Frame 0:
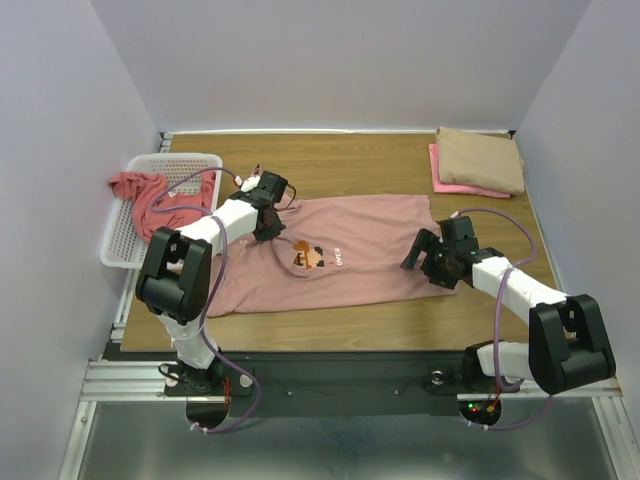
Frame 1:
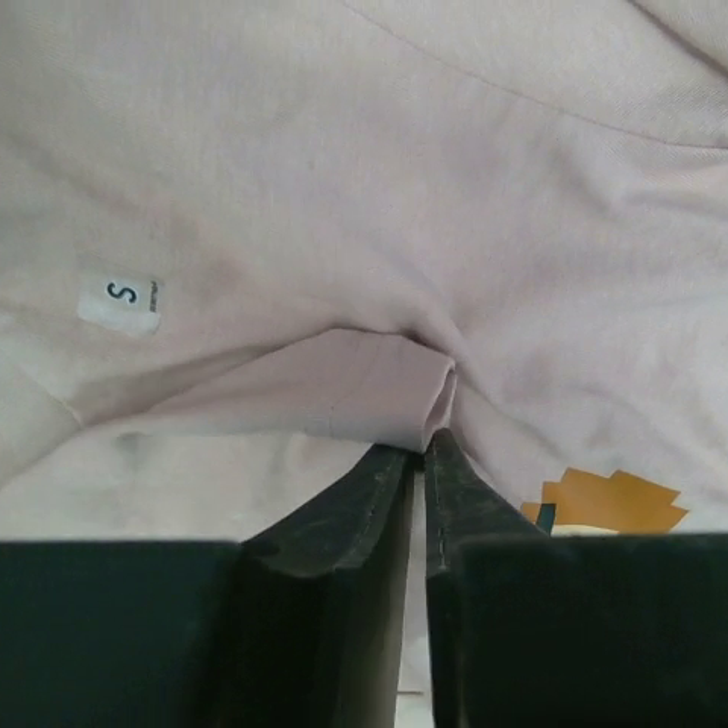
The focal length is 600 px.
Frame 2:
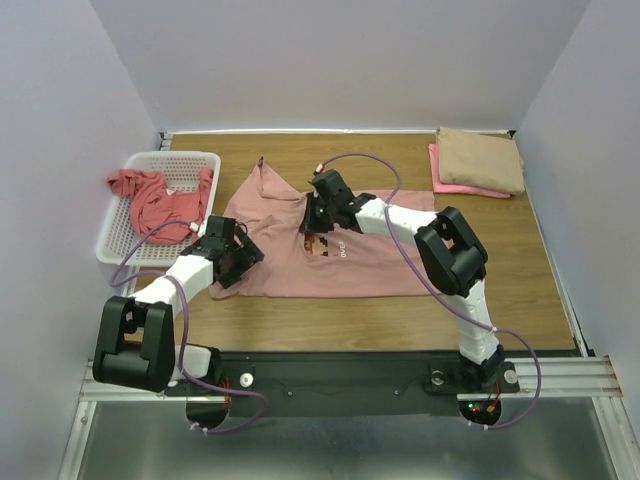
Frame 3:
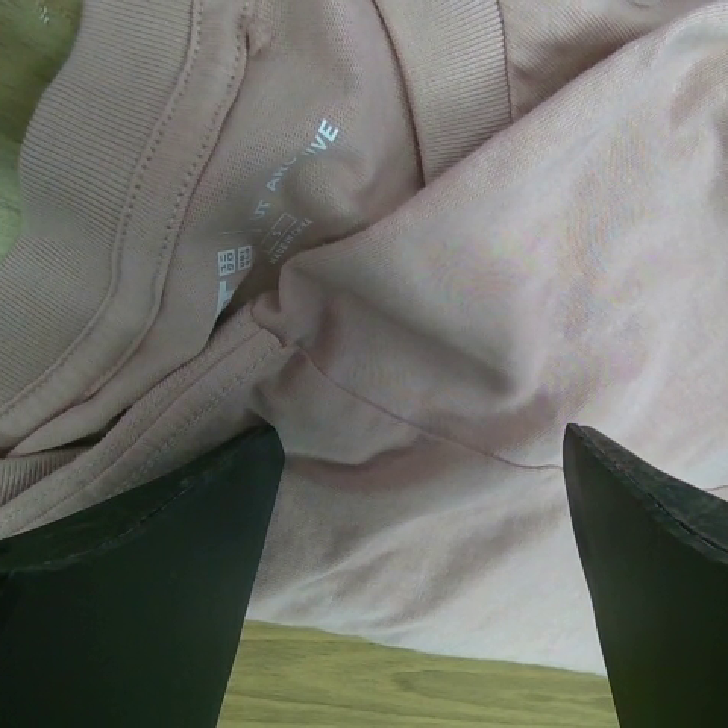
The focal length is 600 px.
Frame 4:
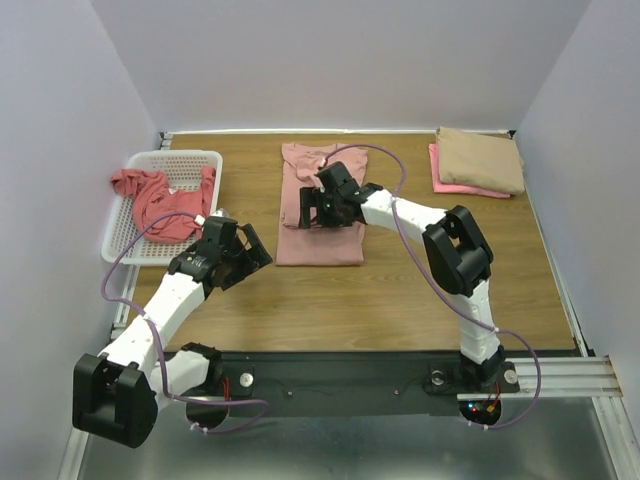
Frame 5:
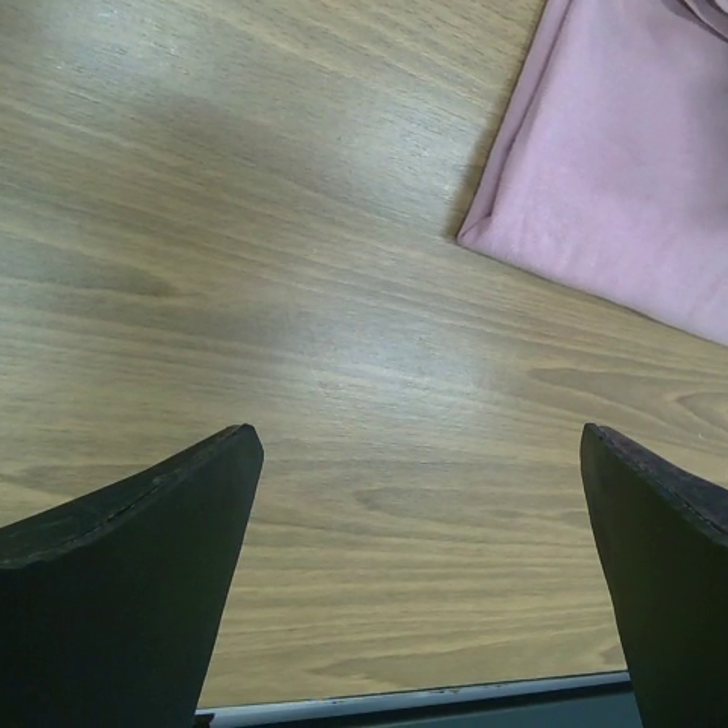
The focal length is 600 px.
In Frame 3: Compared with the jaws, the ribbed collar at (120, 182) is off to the left.
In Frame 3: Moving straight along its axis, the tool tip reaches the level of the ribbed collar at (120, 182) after 1.5 centimetres.
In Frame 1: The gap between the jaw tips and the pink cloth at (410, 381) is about 1.5 centimetres.
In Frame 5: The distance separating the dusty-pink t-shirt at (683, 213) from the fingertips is 16.5 centimetres.
